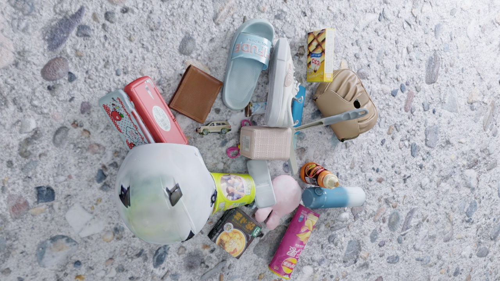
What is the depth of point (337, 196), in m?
1.03
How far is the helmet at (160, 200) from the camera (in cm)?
80.0
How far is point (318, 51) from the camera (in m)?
0.97
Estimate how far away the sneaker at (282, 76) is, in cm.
93.3
